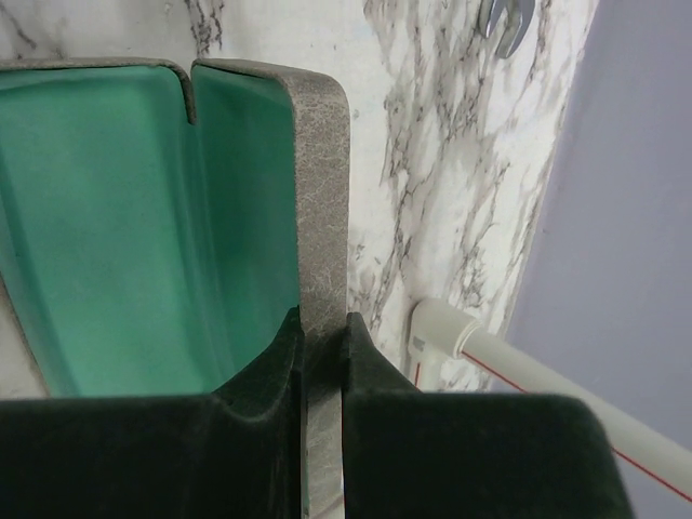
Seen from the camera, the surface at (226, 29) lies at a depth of 15.1 cm.
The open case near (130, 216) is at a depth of 14.7 cm.
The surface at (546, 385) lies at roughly 26.3 cm from the camera.
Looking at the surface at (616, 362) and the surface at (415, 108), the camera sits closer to the surface at (415, 108).
